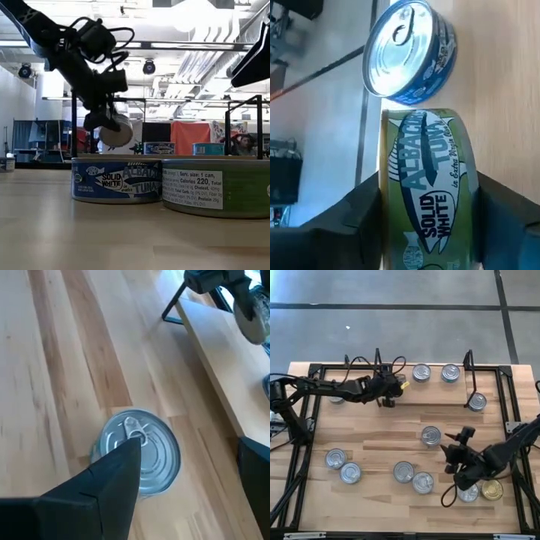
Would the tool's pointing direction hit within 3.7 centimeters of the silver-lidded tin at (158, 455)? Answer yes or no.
No

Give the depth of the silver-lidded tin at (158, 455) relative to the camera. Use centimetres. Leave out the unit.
24.0

